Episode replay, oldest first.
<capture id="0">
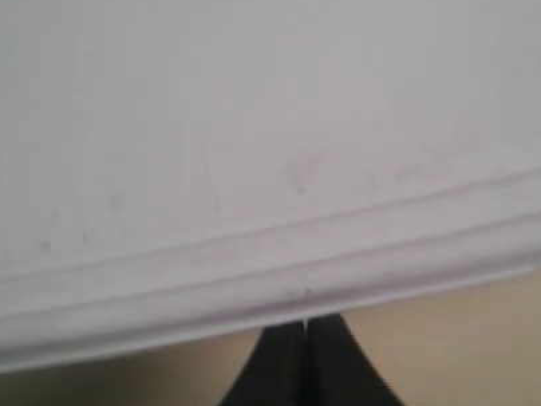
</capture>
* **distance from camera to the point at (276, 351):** 0.101 meters.
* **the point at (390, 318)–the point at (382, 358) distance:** 0.010 meters.
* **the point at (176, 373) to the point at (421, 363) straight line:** 0.061 meters.
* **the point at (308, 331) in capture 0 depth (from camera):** 0.108 meters.
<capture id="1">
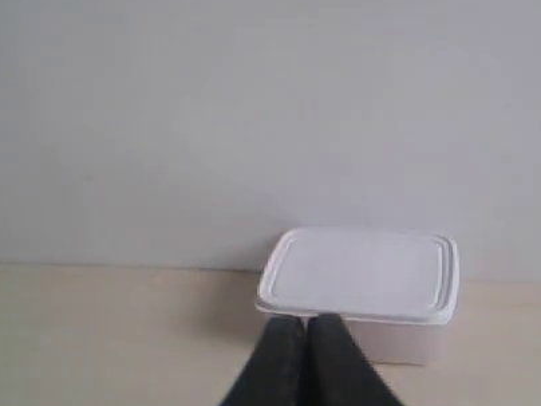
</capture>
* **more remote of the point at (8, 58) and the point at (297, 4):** The point at (8, 58).
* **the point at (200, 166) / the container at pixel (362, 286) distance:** 0.206 meters.
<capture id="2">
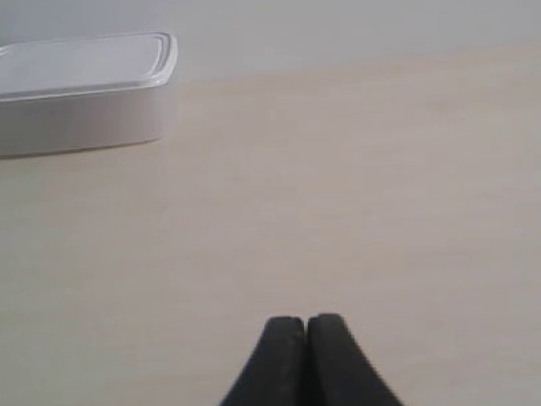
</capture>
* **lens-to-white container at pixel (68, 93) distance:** 0.562 meters.
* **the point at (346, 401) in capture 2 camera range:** 0.087 meters.
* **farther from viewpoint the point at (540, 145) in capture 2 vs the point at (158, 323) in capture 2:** The point at (540, 145) in capture 2.
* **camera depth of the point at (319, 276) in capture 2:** 0.422 meters.
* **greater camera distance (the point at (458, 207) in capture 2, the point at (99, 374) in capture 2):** The point at (458, 207) in capture 2.
